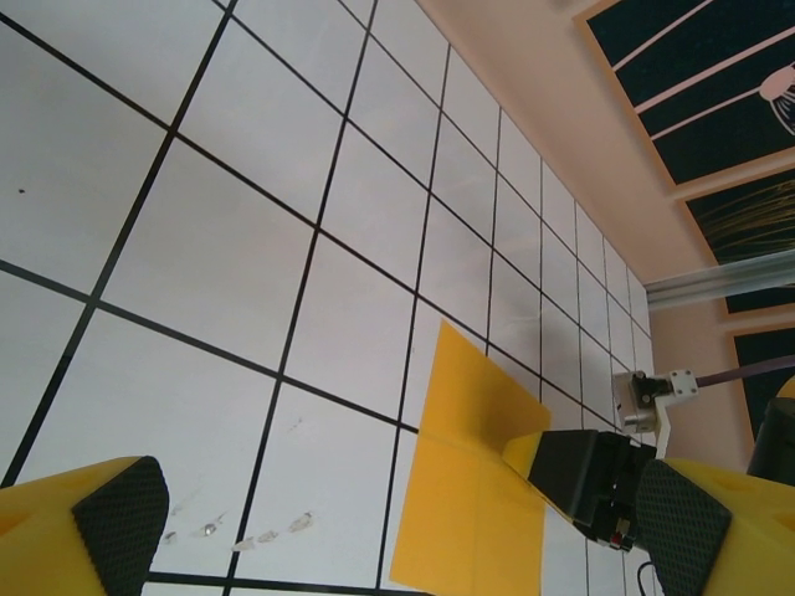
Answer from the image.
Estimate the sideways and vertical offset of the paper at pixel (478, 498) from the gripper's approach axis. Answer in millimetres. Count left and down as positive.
-62, 235
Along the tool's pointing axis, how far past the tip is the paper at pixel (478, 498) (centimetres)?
20.4
